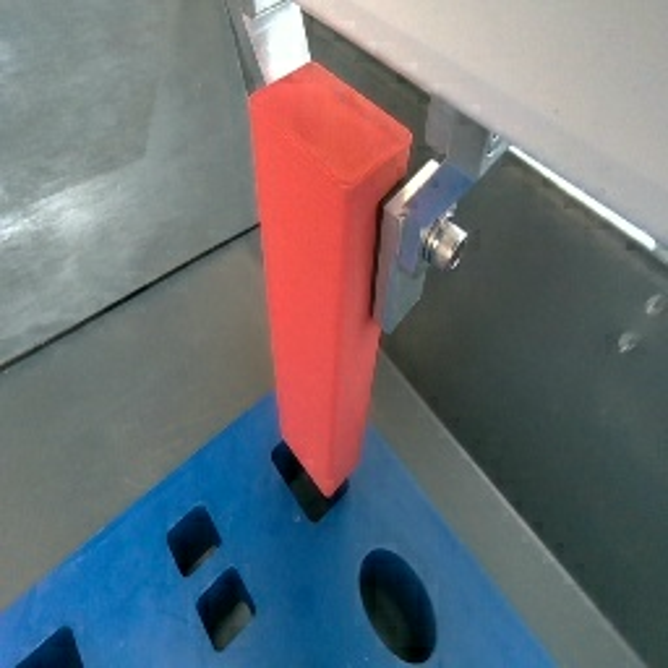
The camera sees the spot at column 270, row 207 at a depth of 13.3 centimeters.
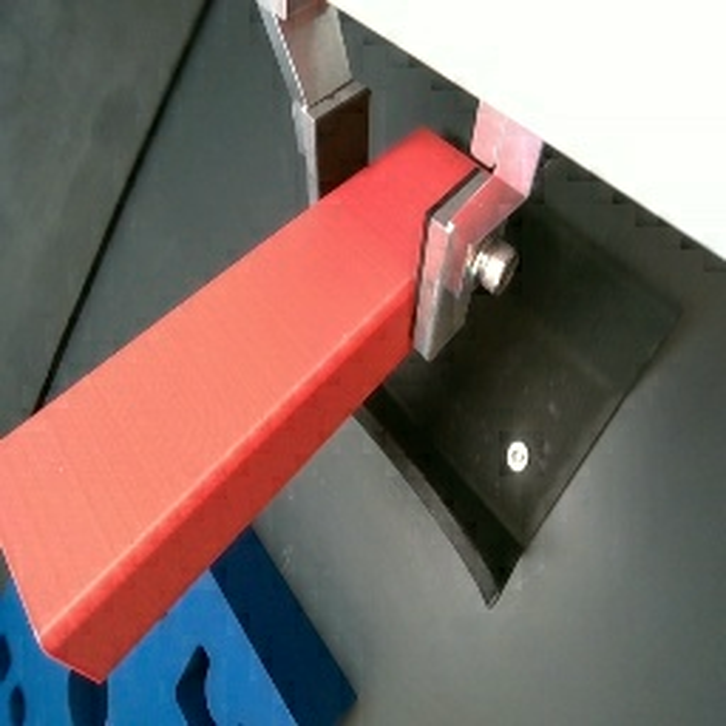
The camera sees the spot at column 406, row 415 at a depth of 24.3 centimeters.
